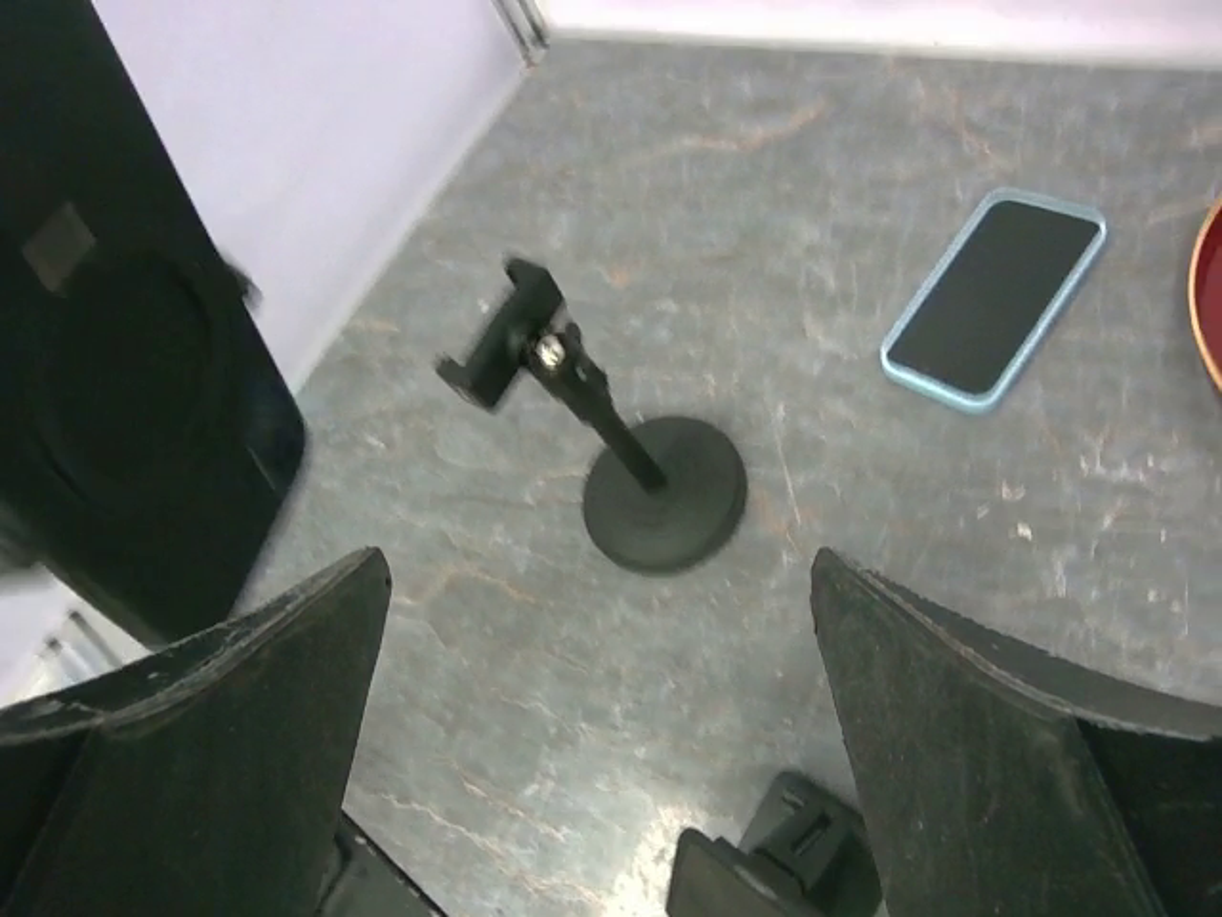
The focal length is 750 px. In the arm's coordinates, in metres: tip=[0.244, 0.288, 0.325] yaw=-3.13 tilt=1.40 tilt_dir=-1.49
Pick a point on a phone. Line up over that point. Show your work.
Phone: at (1012, 268)
Spot straight below the gripper: (827, 762)
Error right in the picture: about 0.159 m
Error up in the picture: about 0.278 m
Picture right, in the arm's axes = (cos(yaw), sin(yaw)) = (cos(-3.13), sin(-3.13)) = (-1.000, -0.012)
Picture up, in the arm's axes = (-sin(yaw), cos(yaw)) = (0.012, -1.000)
Move = error right * picture right + error up * picture up = 0.159 * (-1.000, -0.012) + 0.278 * (0.012, -1.000) = (-0.156, -0.280) m
Goal = tip + move = (0.244, 0.288) + (-0.156, -0.280) = (0.088, 0.008) m
Length of the move = sqrt((-0.156)^2 + (-0.280)^2) = 0.321 m
Lined up already (within 0.02 m)? 0.321 >= 0.02, so no
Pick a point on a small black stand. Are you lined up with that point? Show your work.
Small black stand: at (663, 505)
Spot straight below the gripper: (827, 762)
Error right in the picture: about -0.076 m
Error up in the picture: about 0.157 m
Picture right, in the arm's axes = (cos(yaw), sin(yaw)) = (cos(-3.13), sin(-3.13)) = (-1.000, -0.012)
Picture up, in the arm's axes = (-sin(yaw), cos(yaw)) = (0.012, -1.000)
Move = error right * picture right + error up * picture up = -0.076 * (-1.000, -0.012) + 0.157 * (0.012, -1.000) = (0.078, -0.156) m
Goal = tip + move = (0.244, 0.288) + (0.078, -0.156) = (0.322, 0.132) m
Length of the move = sqrt(0.078^2 + (-0.156)^2) = 0.174 m
Lined up (within 0.02 m)? 0.174 >= 0.02, so no
